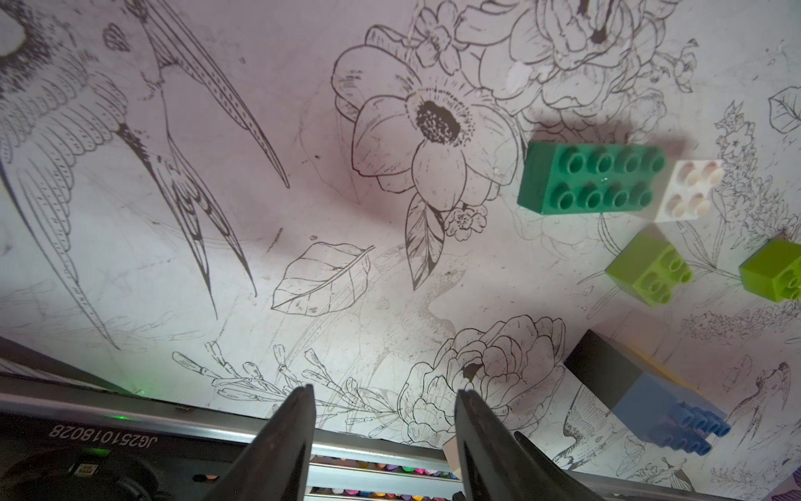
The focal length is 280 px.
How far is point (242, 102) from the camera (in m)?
0.112
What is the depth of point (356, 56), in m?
0.114
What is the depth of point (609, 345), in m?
0.194
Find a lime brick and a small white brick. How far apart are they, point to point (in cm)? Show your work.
Lime brick: at (649, 268), depth ~ 17.1 cm
Small white brick: at (682, 185), depth ~ 14.9 cm
Difference across the image ~ 4.3 cm
Depth difference = 17.1 - 14.9 = 2.2 cm
Distance = sqrt(difference across the image**2 + depth difference**2) = sqrt(4.3**2 + 2.2**2) = 4.8 cm
